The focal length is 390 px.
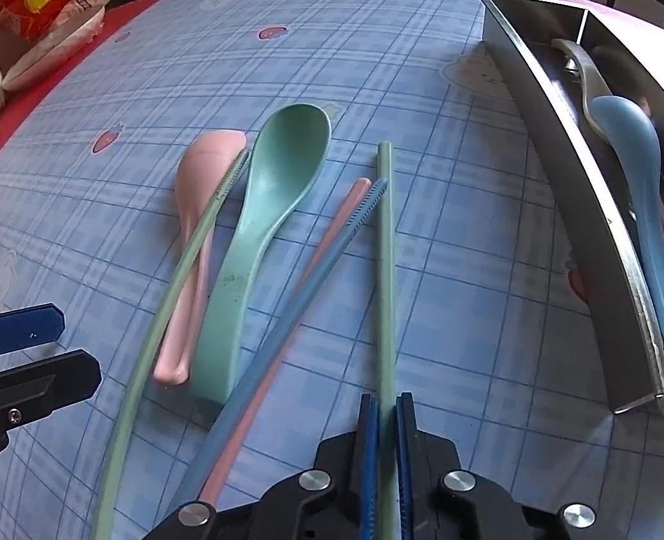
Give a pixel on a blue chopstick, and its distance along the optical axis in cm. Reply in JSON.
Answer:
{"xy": [285, 327], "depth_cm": 14.5}

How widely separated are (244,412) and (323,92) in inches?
7.35

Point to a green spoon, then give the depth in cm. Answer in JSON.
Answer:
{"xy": [259, 214], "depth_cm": 16.1}

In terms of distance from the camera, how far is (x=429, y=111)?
201 millimetres

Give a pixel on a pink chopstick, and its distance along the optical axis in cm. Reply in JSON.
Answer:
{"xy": [345, 210], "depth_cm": 16.9}

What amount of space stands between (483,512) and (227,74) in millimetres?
299

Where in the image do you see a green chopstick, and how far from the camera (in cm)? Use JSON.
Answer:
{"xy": [153, 341], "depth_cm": 14.8}

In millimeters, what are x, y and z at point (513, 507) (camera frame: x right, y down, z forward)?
(35, 48, 61)

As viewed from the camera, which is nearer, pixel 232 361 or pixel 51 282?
pixel 232 361

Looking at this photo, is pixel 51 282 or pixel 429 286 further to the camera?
pixel 51 282

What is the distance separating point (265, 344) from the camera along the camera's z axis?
0.142 m

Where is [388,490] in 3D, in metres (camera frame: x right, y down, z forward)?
(0.016, 0.071, 0.110)

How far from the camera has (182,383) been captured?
0.467ft

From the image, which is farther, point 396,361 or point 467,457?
point 396,361

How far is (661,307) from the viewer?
115 mm

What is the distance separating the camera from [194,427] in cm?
13.3

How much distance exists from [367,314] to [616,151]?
0.145m

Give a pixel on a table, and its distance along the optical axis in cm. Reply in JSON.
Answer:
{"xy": [450, 277], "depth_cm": 14.8}

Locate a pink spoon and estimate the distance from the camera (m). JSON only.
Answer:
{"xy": [206, 167], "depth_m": 0.179}

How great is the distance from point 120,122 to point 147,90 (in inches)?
1.57

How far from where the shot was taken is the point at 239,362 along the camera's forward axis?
0.143m

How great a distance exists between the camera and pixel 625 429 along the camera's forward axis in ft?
0.340

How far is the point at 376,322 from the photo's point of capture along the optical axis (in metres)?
0.143
